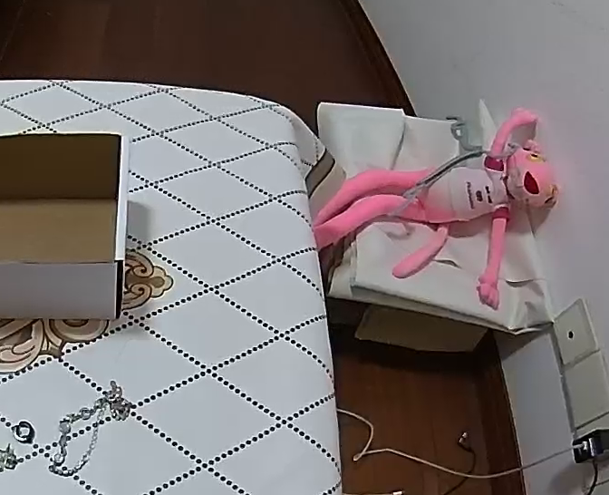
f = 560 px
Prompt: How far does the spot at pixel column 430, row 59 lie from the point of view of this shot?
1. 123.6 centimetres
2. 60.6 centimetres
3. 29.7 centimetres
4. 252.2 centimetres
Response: 1

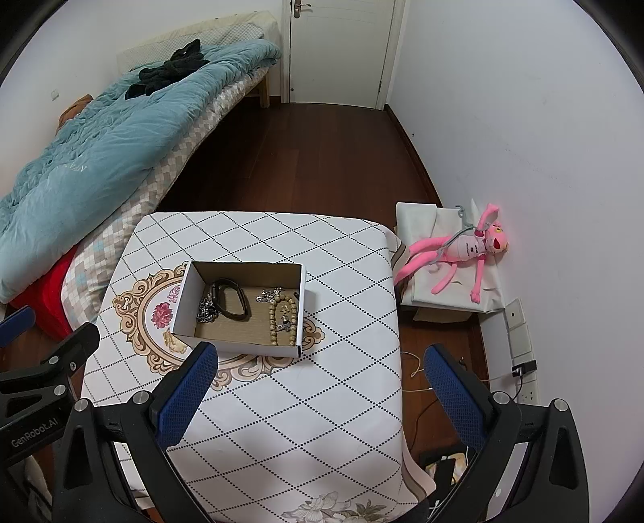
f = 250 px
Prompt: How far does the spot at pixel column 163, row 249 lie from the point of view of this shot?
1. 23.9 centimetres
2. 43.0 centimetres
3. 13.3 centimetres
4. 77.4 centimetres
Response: 2

